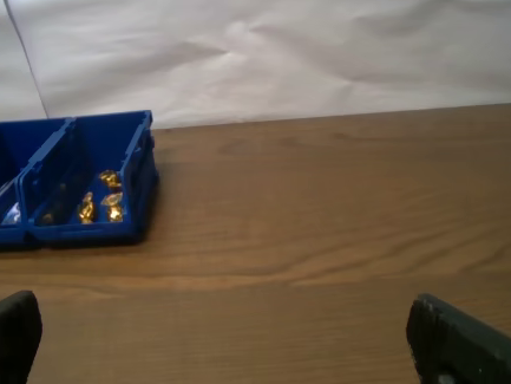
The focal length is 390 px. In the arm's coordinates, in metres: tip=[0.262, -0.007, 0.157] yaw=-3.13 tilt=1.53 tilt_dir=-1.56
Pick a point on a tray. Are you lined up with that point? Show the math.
Tray: pixel (89, 233)
Where the gripper would land, going straight down: below the image
Error right in the image ≈ -0.147 m
Error up in the image ≈ 0.210 m
Image right, in the arm's axes = (cos(yaw), sin(yaw)) = (cos(-3.13), sin(-3.13)) = (-1.000, -0.012)
Image up, in the arm's axes = (-sin(yaw), cos(yaw)) = (0.012, -1.000)
Move = error right · image right + error up · image up = -0.147 · (-1.000, -0.012) + 0.210 · (0.012, -1.000) = (0.150, -0.208) m
New position = tip + move = (0.262, -0.007) + (0.150, -0.208) = (0.412, -0.215) m
Length of the move = √(0.150² + (-0.208)²) = 0.256 m
Lined up (within 0.02 m)? 0.256 ≥ 0.02, so no
